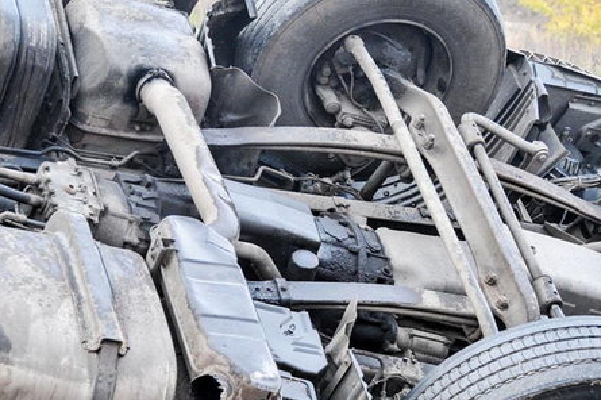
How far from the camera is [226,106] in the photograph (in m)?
5.51

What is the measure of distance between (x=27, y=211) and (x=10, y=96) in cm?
62

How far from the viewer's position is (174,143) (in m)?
4.66

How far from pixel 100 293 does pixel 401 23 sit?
2746mm

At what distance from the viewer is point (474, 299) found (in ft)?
14.7

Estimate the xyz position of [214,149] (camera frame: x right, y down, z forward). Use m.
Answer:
(-0.37, -0.21, 5.25)

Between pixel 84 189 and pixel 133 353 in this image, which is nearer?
pixel 133 353

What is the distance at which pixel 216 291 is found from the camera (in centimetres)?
371

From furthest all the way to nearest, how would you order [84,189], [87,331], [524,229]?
[524,229]
[84,189]
[87,331]

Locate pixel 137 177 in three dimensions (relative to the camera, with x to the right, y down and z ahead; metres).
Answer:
(-0.64, -0.09, 4.87)

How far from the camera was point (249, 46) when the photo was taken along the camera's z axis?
574 centimetres

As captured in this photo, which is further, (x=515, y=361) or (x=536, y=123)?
(x=536, y=123)

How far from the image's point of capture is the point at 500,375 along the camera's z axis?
12.9ft

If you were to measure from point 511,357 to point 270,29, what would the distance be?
2.27 meters

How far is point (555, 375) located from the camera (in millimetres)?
3891

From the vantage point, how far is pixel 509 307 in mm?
4589

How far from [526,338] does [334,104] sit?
7.13 feet

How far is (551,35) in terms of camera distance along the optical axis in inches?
731

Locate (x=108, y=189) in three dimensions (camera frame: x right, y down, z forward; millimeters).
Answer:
(-722, -38, 4653)

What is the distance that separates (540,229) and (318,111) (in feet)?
3.97

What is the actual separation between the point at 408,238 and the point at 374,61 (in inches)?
42.4

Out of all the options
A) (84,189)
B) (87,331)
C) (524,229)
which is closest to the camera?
(87,331)

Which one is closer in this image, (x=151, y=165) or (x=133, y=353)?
(x=133, y=353)
